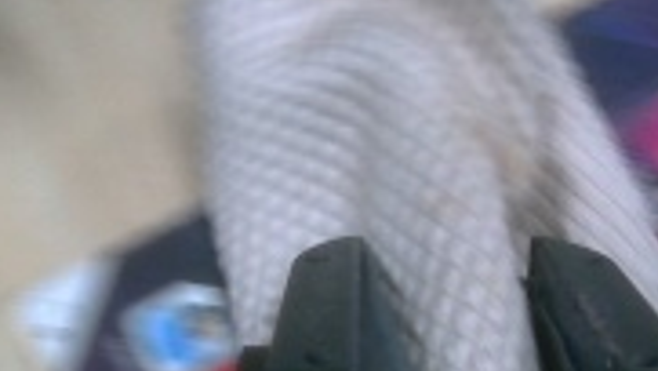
> What distance is there between point (434, 125) and the cloth near (405, 158)?
0.5 cm
> Check: point (623, 212) nearer than 20 cm to camera?
A. Yes B. No
A
> Which is nearer to us in this shot, point (289, 369) or point (518, 143)?
A. point (518, 143) B. point (289, 369)
B
> Measure the straight-line distance from point (623, 194) to point (289, 369).
A. 5.3 cm B. 7.7 cm
A
> In this picture, how far from the camera is point (198, 278)?
A. 17.9 cm B. 12.4 cm
B
> What's the distance to the cloth near (405, 158) from the camera position?
A. 6.1 cm B. 9.2 cm C. 13.9 cm D. 20.9 cm
B
> Next: point (434, 125) or point (81, 198), which is closer to the camera?
A. point (81, 198) B. point (434, 125)
B
> From the viewpoint of this shot, is point (623, 194) under 6 cm away?
A. Yes B. No
B
